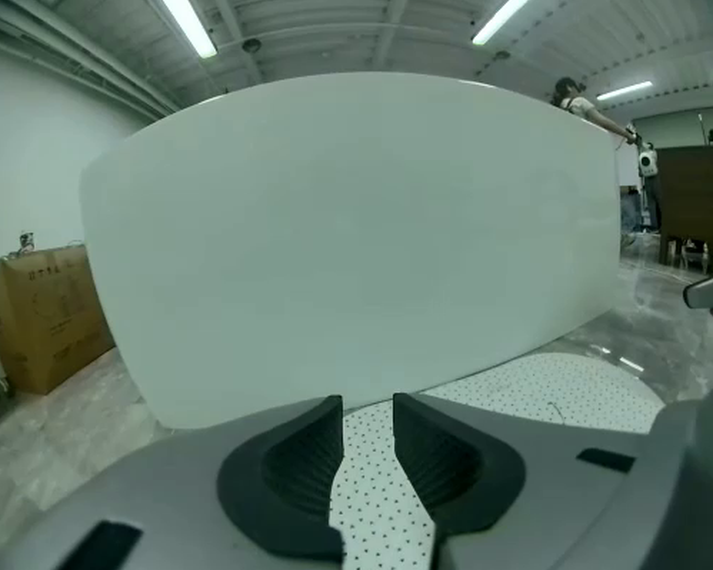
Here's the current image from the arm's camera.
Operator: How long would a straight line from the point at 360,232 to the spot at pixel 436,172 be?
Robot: 15.6 cm
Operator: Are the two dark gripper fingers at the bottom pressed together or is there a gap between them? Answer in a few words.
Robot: A gap between them
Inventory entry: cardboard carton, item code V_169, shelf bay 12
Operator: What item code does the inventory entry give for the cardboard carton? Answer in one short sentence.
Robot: The item code for the cardboard carton is V_169.
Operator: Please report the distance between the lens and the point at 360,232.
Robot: 31.6 cm
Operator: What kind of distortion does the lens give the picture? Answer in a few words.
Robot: Wide-angle, fisheye-like curving
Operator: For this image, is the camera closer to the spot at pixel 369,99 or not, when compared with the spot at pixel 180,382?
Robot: yes
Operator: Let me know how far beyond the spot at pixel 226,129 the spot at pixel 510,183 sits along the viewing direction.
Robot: 7.1 cm
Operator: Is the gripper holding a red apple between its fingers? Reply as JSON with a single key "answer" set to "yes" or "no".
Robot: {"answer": "no"}
